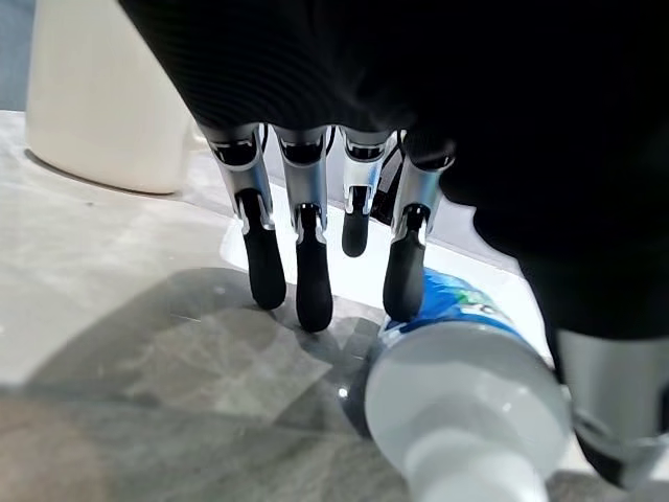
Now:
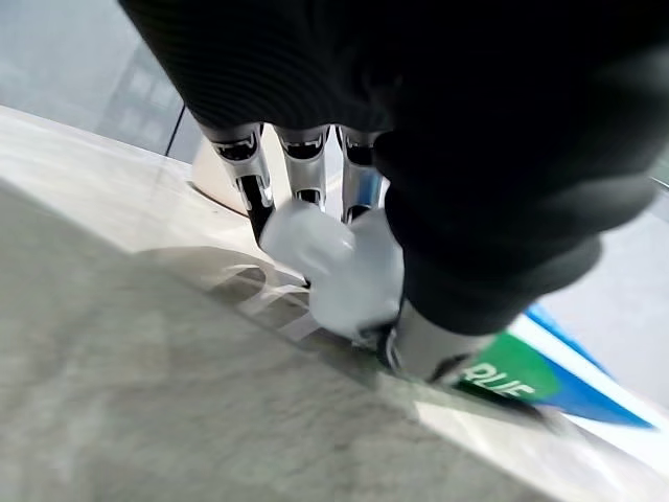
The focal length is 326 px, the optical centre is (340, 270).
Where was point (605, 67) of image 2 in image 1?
on the gripper
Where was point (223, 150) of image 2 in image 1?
on the gripper
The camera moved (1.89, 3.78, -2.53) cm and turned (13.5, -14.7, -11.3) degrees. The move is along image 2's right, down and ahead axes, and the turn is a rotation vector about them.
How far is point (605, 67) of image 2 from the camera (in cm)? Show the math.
Same point in image 1: it moves with the camera, so can't triangulate
Estimated depth ≈ 3.9 cm
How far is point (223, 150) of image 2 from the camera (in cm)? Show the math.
Same point in image 1: it moves with the camera, so can't triangulate
Estimated depth ≈ 11.7 cm
